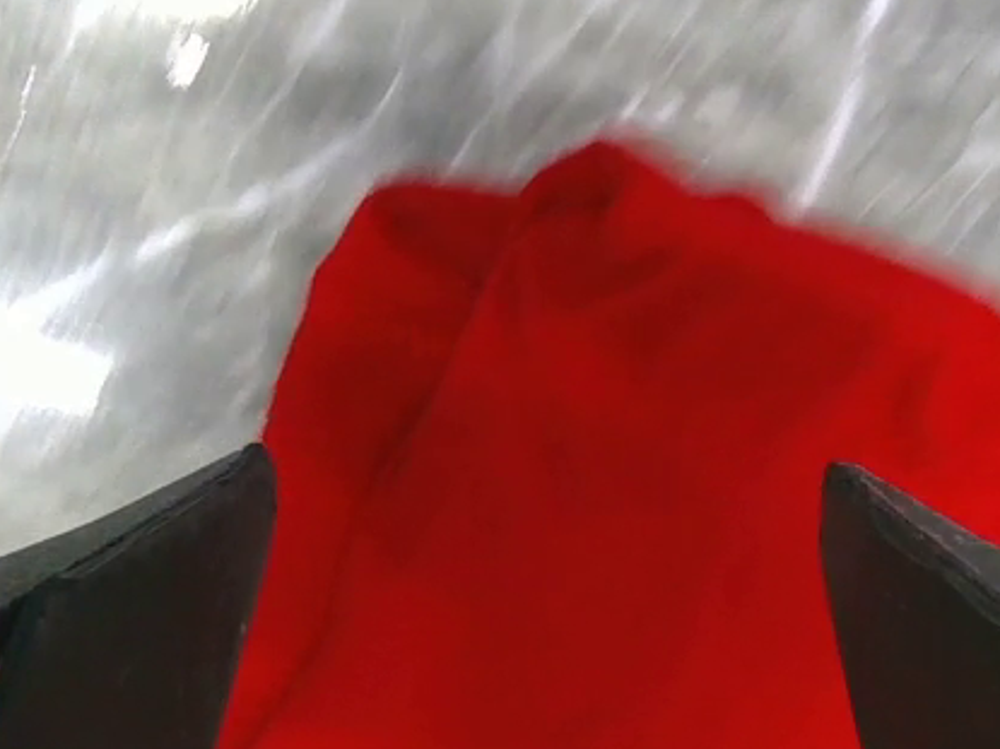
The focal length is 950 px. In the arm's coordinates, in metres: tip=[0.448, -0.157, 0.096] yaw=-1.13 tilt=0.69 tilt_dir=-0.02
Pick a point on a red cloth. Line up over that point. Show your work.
Red cloth: pixel (540, 704)
Where the gripper would land: (450, 361)
Offset right in the picture ≈ 0.021 m
Offset up in the picture ≈ -0.094 m
Picture right, in the arm's axes = (cos(yaw), sin(yaw)) = (cos(-1.13), sin(-1.13)) = (0.427, -0.904)
Picture up, in the arm's axes = (-sin(yaw), cos(yaw)) = (0.904, 0.427)
Move = offset right × picture right + offset up × picture up = 0.021 × (0.427, -0.904) + (-0.094) × (0.904, 0.427) = (-0.076, -0.059) m
Target = tip + move = (0.448, -0.157) + (-0.076, -0.059) = (0.372, -0.216) m
Distance to move = √((-0.076)² + (-0.059)²) = 0.096 m
Lined up before moving (within 0.02 m)? 0.096 ≥ 0.02, so no
